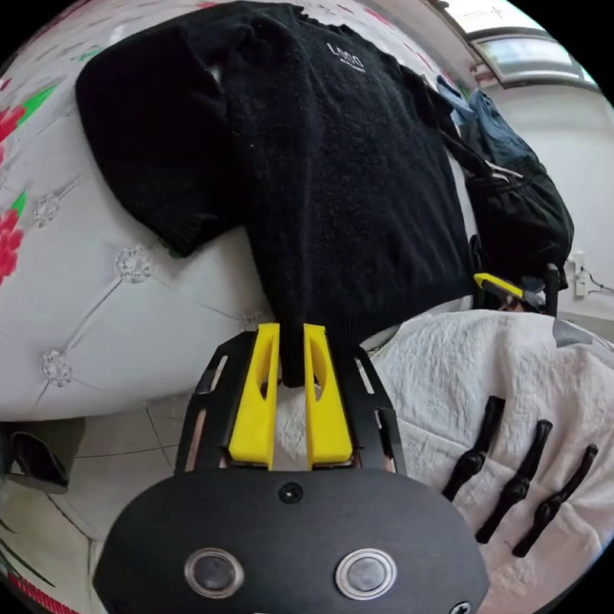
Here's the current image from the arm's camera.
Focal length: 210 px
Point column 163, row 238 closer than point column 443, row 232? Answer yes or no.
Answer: Yes
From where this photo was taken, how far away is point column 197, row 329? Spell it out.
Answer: Fifteen centimetres
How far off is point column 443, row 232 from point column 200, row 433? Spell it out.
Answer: Forty-three centimetres
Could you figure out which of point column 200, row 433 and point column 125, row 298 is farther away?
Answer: Point column 125, row 298
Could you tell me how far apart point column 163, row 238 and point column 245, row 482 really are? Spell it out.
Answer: Seventeen centimetres
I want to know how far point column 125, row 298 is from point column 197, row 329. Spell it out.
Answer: Six centimetres
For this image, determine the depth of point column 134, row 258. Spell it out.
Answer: Thirteen centimetres
